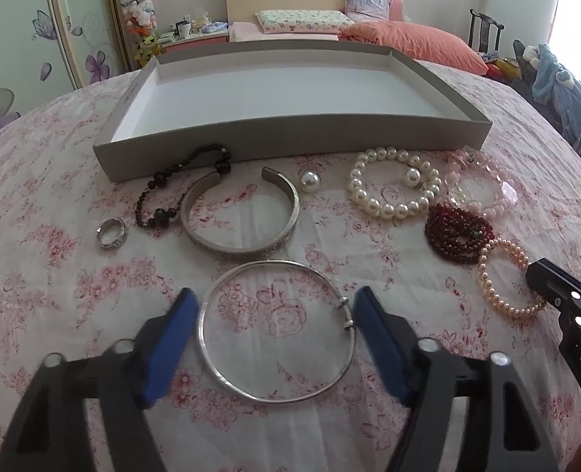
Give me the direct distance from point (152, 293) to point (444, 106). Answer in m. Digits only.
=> 0.317
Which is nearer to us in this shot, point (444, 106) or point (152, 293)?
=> point (152, 293)
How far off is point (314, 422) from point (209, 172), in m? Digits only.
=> 0.148
